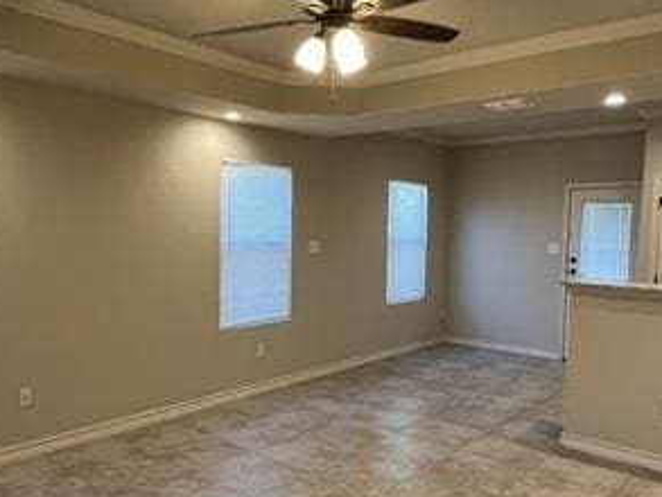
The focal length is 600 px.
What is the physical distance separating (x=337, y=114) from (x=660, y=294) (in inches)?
105

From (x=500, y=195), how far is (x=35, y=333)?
5.45 metres

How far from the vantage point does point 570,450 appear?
13.4ft

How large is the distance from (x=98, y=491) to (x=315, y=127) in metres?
3.44

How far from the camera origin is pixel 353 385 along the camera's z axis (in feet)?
18.5

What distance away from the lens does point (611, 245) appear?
6.66 metres

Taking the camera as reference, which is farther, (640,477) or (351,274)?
(351,274)

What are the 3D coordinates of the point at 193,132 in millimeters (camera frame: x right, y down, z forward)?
(-1092, -901, 4701)

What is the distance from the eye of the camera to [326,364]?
606 cm

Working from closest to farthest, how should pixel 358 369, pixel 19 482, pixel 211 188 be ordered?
pixel 19 482 < pixel 211 188 < pixel 358 369

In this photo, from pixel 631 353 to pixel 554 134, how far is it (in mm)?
3523

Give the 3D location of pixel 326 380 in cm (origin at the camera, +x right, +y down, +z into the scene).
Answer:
(-6, 130, 578)

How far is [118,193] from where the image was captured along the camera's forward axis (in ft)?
13.9

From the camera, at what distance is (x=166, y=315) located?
180 inches

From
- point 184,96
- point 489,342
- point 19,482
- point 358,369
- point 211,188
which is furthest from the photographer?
point 489,342

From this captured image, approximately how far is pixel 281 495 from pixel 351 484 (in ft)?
1.42

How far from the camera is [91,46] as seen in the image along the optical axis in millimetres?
3525

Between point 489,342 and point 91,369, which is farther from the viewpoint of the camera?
point 489,342

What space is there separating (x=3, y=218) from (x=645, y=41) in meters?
3.99

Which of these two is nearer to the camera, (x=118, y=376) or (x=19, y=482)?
(x=19, y=482)

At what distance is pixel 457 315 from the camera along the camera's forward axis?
25.5ft

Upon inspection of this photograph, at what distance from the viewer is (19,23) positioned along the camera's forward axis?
3200mm

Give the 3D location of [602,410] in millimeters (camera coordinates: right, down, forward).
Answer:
(1793, 1085, 4027)
